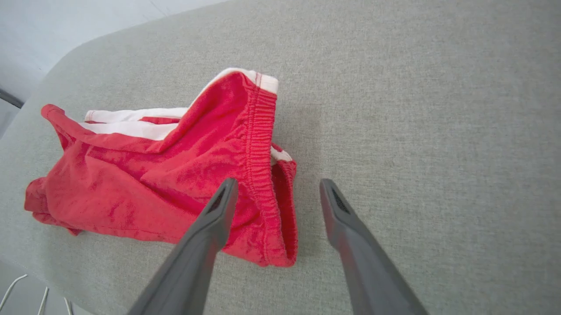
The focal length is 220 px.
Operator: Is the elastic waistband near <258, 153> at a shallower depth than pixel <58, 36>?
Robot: Yes
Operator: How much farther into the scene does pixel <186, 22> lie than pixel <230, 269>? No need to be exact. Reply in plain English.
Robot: The depth gap between pixel <230, 269> and the farther pixel <186, 22> is 20 centimeters.
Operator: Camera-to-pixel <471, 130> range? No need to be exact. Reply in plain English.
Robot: In this image, the depth of pixel <471, 130> is roughly 15 centimeters.
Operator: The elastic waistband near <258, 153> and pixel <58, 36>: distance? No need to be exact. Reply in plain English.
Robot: Pixel <58, 36> lies at a distance from the elastic waistband near <258, 153> of about 104 centimeters.
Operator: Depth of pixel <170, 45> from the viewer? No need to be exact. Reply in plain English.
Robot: The camera is separated from pixel <170, 45> by 32 centimeters.
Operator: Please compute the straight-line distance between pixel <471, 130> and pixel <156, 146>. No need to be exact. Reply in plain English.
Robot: Pixel <471, 130> and pixel <156, 146> are 25 centimeters apart.
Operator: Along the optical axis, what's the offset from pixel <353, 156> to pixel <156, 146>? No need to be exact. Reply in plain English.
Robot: Depth-wise, pixel <156, 146> exceeds pixel <353, 156> by 3 centimeters.
